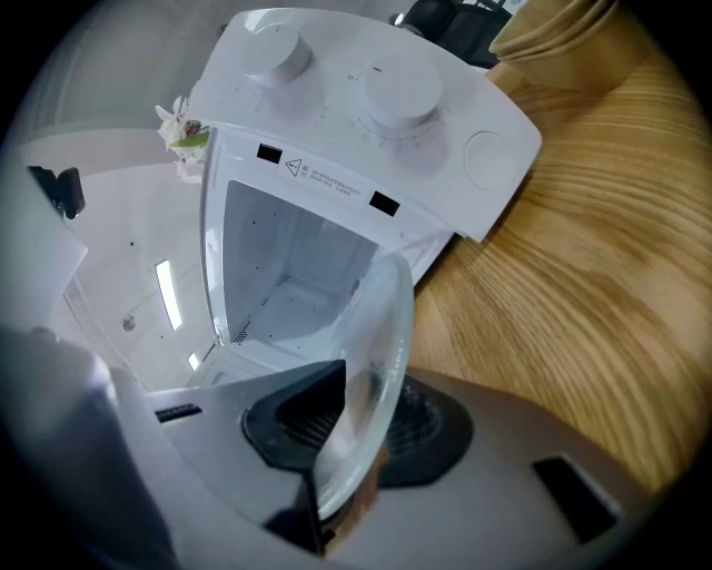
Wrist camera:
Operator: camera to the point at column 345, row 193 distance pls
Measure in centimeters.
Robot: Somewhere near 11.9 cm.
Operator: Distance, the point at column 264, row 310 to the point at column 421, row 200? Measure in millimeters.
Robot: 365 mm
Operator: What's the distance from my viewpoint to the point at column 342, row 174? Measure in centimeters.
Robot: About 11.1 cm.
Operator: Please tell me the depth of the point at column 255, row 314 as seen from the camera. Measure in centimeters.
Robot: Its depth is about 31.2 cm.
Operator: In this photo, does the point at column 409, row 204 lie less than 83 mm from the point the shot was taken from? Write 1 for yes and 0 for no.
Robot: 0
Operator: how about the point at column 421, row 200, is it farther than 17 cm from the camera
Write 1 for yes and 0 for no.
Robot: 0
